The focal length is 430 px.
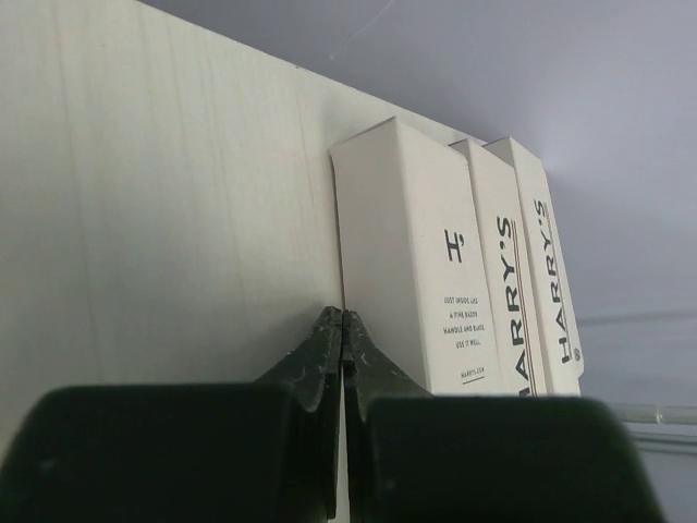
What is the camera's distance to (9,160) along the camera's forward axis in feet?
0.295

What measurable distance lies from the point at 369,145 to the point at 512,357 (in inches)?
4.63

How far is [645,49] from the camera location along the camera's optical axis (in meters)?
0.306

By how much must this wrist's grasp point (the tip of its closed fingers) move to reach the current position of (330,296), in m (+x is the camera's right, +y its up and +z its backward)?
(-0.006, 0.007, -0.014)

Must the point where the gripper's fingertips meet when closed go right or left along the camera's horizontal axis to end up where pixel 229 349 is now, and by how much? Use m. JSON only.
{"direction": "left", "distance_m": 0.034}

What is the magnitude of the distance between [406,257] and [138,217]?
85 mm

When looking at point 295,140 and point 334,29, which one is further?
point 334,29

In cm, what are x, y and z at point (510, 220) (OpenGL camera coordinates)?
(8.6, 2.4, -22.7)

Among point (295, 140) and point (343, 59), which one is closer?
point (295, 140)

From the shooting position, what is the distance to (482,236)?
0.195 metres

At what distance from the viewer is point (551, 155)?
0.397 metres

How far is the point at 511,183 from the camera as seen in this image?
0.239m

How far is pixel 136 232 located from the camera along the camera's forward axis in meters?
0.109

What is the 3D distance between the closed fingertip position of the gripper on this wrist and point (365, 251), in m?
0.028

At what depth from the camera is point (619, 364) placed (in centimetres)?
67.3

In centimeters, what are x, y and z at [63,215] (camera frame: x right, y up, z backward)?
(-6.6, 1.2, -9.7)

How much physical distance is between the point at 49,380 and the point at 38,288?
20mm

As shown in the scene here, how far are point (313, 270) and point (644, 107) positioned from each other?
1.102ft

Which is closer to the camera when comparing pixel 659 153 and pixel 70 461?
pixel 70 461

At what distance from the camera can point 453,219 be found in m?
0.173

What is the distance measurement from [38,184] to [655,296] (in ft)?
2.034

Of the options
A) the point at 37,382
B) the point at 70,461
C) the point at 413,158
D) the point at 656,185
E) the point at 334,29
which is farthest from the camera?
the point at 656,185

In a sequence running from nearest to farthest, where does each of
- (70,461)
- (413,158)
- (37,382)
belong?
(70,461)
(37,382)
(413,158)

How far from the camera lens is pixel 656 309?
538 mm

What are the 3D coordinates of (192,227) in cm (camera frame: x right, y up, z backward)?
(-4.5, 1.1, -12.2)

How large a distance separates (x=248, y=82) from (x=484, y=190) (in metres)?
0.119

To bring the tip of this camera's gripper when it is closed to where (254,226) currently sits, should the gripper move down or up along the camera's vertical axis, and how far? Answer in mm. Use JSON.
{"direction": "up", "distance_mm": 32}
